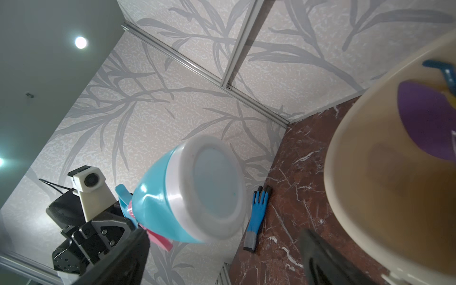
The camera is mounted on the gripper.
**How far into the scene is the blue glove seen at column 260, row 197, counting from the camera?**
67.7 cm.

